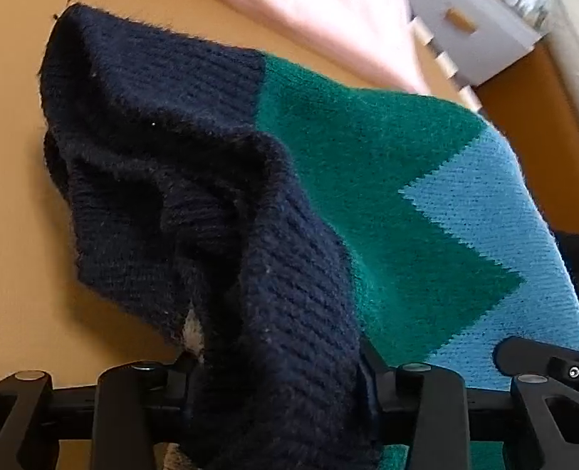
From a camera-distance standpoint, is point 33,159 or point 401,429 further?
point 33,159

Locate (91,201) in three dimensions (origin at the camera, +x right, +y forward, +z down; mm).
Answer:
(-56, 144, -9)

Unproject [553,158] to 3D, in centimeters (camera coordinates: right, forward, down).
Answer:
(66.3, 121.7, -18.7)

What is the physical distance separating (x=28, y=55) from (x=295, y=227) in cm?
18.6

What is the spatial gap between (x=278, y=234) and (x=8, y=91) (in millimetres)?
170

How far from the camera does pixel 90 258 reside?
14.6 centimetres

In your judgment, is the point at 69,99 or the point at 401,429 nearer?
the point at 401,429

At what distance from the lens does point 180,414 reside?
0.098 meters

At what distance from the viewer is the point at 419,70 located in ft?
1.505

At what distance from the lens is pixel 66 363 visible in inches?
7.07

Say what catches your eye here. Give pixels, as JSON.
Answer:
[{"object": "knitted sweater", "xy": [384, 176]}]

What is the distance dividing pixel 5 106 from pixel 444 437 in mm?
212

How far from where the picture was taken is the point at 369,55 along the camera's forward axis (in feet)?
1.266

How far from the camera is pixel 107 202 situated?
14.3 centimetres

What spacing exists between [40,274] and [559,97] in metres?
1.331

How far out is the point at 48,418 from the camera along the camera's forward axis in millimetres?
88

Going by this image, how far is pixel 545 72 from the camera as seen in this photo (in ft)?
4.037
